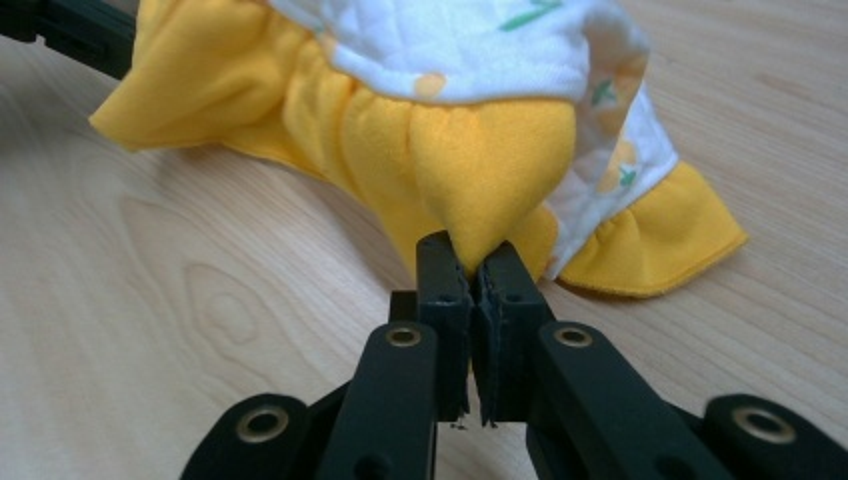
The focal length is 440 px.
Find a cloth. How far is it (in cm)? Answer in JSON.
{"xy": [493, 141], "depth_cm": 8.6}
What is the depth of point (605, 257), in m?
0.131
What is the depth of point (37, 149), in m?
0.217
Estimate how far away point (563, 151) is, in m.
0.085
